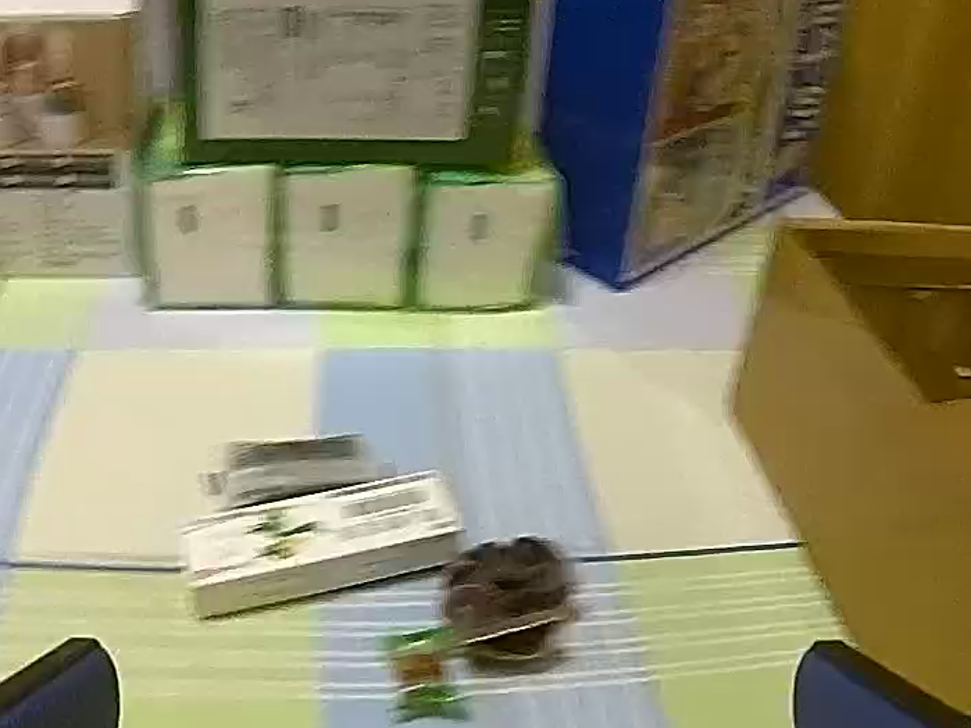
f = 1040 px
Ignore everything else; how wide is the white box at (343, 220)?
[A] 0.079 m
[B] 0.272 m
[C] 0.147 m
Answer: [A] 0.079 m
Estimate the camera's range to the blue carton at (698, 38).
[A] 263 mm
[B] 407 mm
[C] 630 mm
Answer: [C] 630 mm
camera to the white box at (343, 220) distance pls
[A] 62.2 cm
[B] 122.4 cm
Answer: [A] 62.2 cm
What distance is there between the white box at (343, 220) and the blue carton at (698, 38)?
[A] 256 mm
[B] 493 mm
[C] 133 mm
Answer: [A] 256 mm
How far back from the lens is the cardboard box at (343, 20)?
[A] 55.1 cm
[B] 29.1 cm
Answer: [A] 55.1 cm
